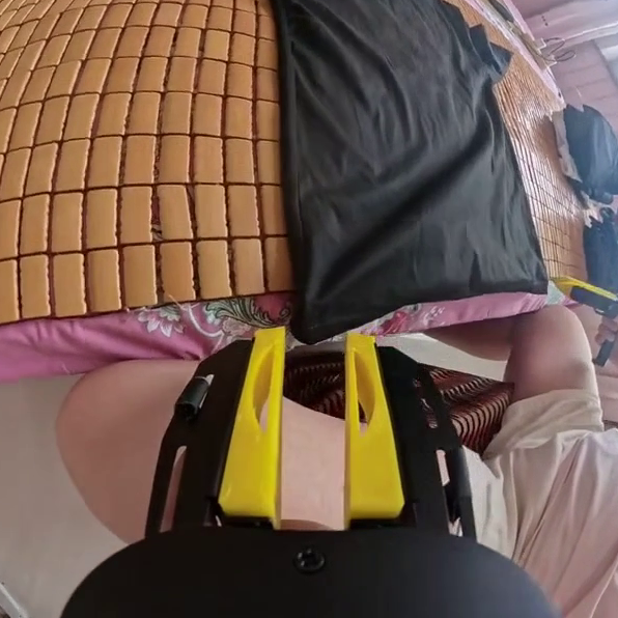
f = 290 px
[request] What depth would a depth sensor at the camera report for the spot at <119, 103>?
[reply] approximately 16.9 centimetres
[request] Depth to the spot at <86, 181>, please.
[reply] approximately 16.3 centimetres
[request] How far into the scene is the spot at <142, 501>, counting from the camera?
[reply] approximately 12.6 centimetres
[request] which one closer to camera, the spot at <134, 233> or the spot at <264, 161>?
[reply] the spot at <134, 233>
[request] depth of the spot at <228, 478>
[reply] approximately 6.4 centimetres
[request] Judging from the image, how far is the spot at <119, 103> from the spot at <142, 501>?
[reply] approximately 27.5 centimetres
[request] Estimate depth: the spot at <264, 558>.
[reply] approximately 4.3 centimetres
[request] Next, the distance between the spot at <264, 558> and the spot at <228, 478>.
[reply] approximately 2.4 centimetres
